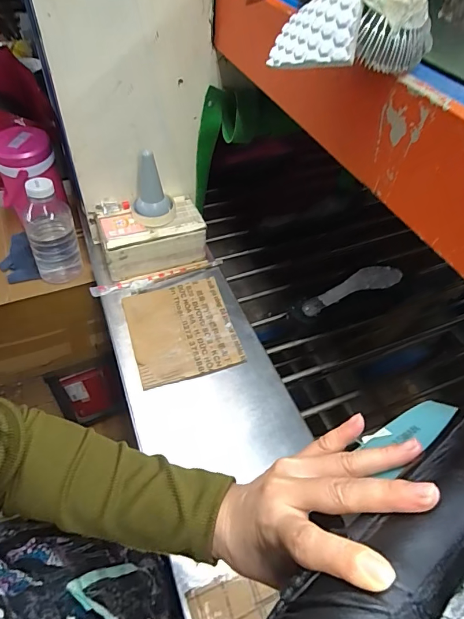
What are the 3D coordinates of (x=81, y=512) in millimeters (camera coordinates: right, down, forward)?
(-116, 153, 318)

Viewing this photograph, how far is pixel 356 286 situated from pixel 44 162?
0.697 m

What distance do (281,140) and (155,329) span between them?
0.640 m

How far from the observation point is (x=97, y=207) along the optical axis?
768mm

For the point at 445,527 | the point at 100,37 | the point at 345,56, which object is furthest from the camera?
the point at 100,37

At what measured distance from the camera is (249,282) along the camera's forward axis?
910mm

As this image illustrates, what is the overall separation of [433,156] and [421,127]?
25 millimetres

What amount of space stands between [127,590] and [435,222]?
43.0cm

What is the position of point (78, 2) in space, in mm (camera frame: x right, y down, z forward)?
(-191, -381, 453)

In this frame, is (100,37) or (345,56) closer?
(345,56)

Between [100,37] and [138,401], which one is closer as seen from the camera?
[100,37]

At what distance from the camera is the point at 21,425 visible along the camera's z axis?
0.335m

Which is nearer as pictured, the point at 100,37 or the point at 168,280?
the point at 100,37

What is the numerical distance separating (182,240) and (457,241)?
0.535m

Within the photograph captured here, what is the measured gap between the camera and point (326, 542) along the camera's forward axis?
7.89 inches

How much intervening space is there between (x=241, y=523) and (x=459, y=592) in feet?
0.400

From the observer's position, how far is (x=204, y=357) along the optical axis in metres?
0.670

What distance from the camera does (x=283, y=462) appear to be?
280 mm

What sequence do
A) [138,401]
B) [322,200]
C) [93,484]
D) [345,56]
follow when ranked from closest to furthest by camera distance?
1. [345,56]
2. [93,484]
3. [138,401]
4. [322,200]

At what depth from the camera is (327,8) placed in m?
0.282

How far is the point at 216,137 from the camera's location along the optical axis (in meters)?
0.770

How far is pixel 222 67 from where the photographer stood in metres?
0.638

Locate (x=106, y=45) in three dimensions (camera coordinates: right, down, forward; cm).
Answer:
(-17.9, -37.5, 52.4)
